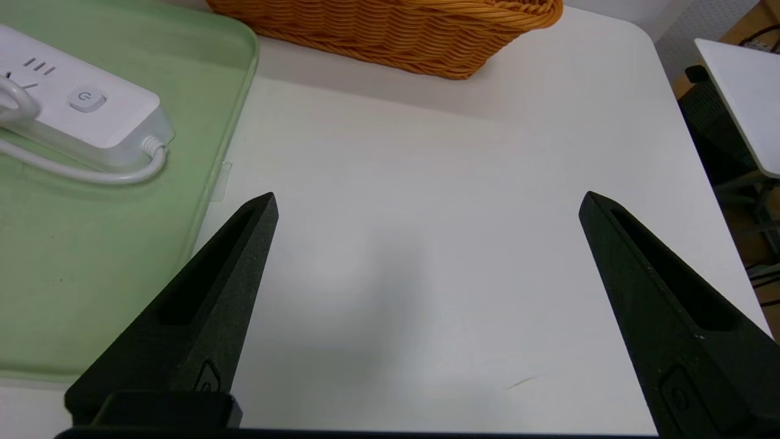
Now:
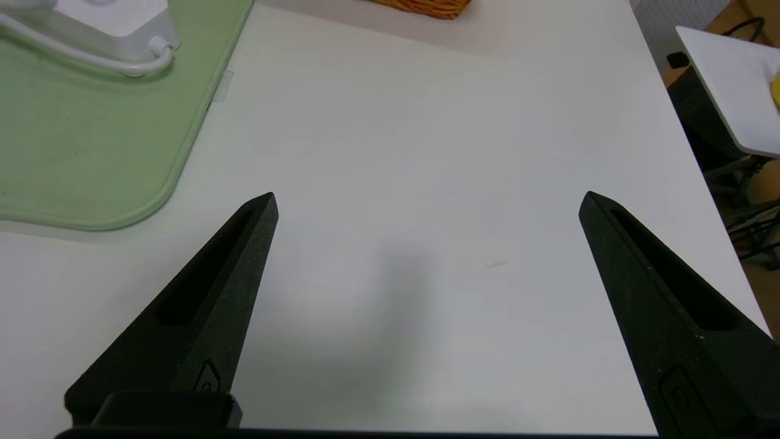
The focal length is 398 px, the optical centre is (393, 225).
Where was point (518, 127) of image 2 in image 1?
[540, 206]
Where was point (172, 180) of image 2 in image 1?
hidden
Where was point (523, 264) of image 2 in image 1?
[550, 380]
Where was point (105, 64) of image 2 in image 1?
[92, 177]
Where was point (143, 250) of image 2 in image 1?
hidden
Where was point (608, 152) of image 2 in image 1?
hidden
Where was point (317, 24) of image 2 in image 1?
[322, 95]
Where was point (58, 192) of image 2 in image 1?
[41, 333]
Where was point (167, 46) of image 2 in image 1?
[160, 147]
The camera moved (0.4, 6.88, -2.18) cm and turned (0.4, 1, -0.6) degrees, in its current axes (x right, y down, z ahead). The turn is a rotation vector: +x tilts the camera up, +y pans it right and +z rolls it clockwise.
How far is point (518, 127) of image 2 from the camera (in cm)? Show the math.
In image 1: (540, 206)
Lens distortion: small
With the camera's turn undone = (540, 206) rotated by (-0.4, -1, 0.6) degrees = (532, 210)
Shift in y = 210 - 127 = 83 px
Pixels from centre = 210 - 225 = -15 px
Depth = (focal length * move down - pixels from centre * move ahead) / shift = (398 * 6.88 - (-15) * (-2.18)) / 83 = (2738.24 - 32.7) / 83 = 2705.54 / 83 = 32.6 cm
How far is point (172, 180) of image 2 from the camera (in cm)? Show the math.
In image 1: hidden, so can't triangulate
Depth by eye ~ 22.4 cm
